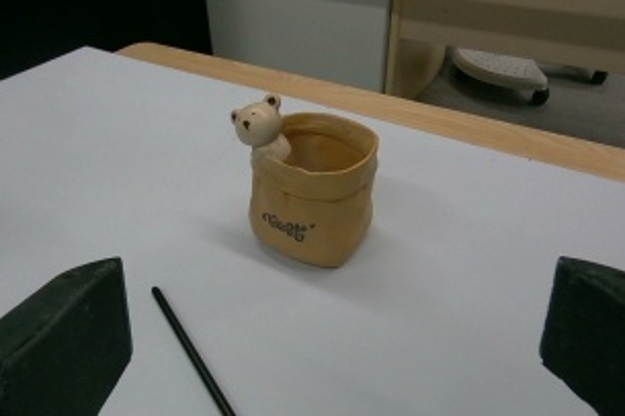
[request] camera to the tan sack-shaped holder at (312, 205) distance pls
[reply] The distance from the camera to the tan sack-shaped holder at (312, 205) is 26.1 centimeters.
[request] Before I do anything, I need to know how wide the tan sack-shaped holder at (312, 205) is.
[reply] In reality, the tan sack-shaped holder at (312, 205) is 7.2 centimeters wide.
